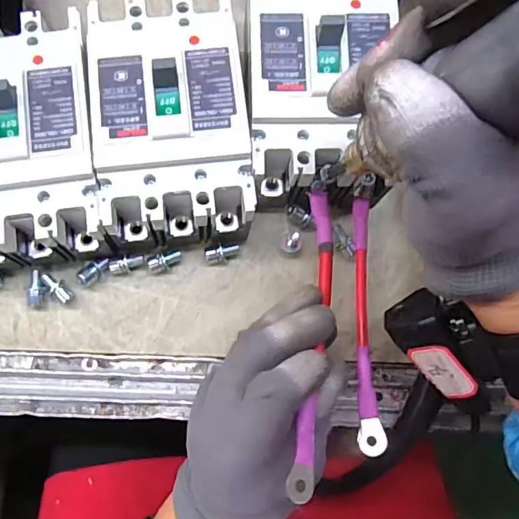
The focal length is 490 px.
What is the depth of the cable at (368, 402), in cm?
29.4
